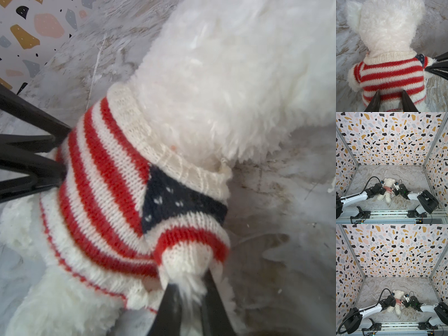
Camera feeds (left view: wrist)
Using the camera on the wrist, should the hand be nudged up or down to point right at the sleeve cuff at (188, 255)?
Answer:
Up
